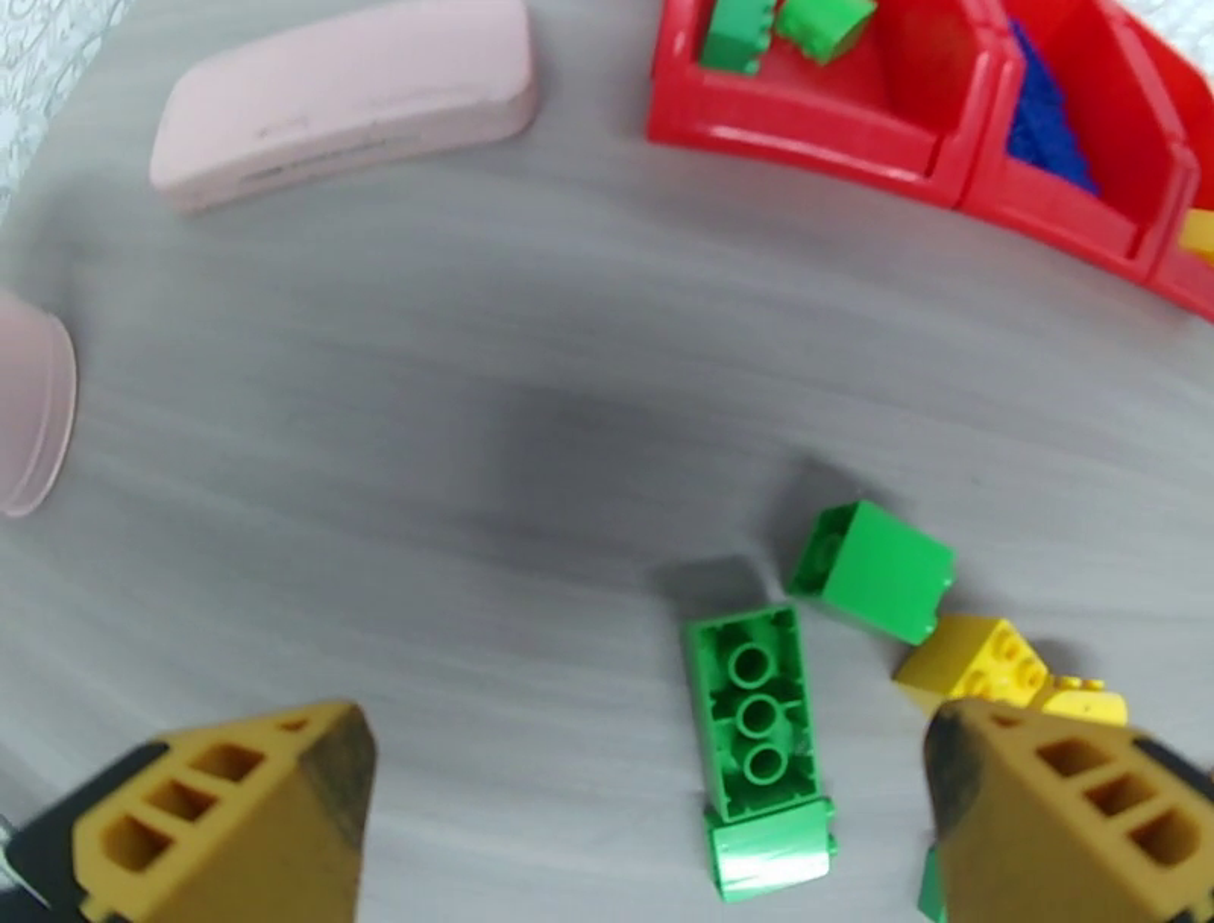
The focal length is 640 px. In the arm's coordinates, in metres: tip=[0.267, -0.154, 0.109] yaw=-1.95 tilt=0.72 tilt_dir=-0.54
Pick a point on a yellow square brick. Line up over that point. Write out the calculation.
Yellow square brick: pixel (976, 655)
Going straight down, the gripper lands at: (594, 671)
Offset right in the image ≈ 0.114 m
Offset up in the image ≈ 0.001 m
Image right, in the arm's axes = (cos(yaw), sin(yaw)) = (cos(-1.95), sin(-1.95)) = (-0.370, -0.929)
Image up, in the arm's axes = (-sin(yaw), cos(yaw)) = (0.929, -0.370)
Move = offset right · image right + offset up · image up = 0.114 · (-0.370, -0.929) + 0.001 · (0.929, -0.370) = (-0.041, -0.106) m
Goal = tip + move = (0.267, -0.154) + (-0.041, -0.106) = (0.226, -0.260) m
Length of the move = √((-0.041)² + (-0.106)²) = 0.114 m
Lined up to begin with (within 0.02 m)? 0.114 ≥ 0.02, so no
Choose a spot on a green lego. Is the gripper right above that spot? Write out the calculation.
Green lego: pixel (874, 568)
Going straight down, the gripper lands at: (594, 671)
Offset right in the image ≈ 0.078 m
Offset up in the image ≈ 0.030 m
Image right, in the arm's axes = (cos(yaw), sin(yaw)) = (cos(-1.95), sin(-1.95)) = (-0.370, -0.929)
Image up, in the arm's axes = (-sin(yaw), cos(yaw)) = (0.929, -0.370)
Move = offset right · image right + offset up · image up = 0.078 · (-0.370, -0.929) + 0.030 · (0.929, -0.370) = (-0.001, -0.084) m
Goal = tip + move = (0.267, -0.154) + (-0.001, -0.084) = (0.266, -0.238) m
Length of the move = √((-0.001)² + (-0.084)²) = 0.084 m
Lined up (within 0.02 m)? 0.084 ≥ 0.02, so no
